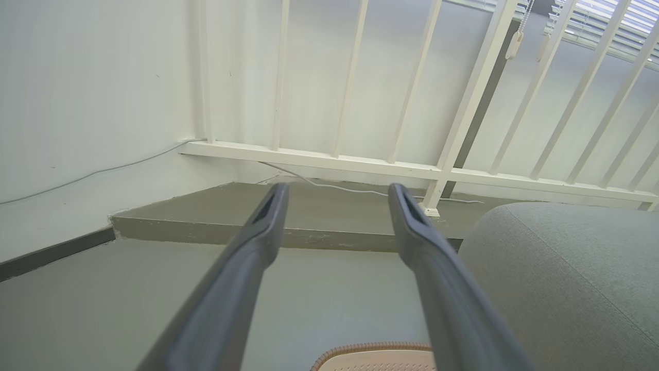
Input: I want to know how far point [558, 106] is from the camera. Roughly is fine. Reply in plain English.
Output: Point [558, 106] sits about 889 mm away.
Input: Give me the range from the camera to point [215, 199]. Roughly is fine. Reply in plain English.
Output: I'd say 813 mm.
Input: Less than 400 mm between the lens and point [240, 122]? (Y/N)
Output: N
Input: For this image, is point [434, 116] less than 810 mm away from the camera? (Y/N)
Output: N
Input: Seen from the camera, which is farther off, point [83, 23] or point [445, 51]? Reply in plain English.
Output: Point [445, 51] lies farther out.
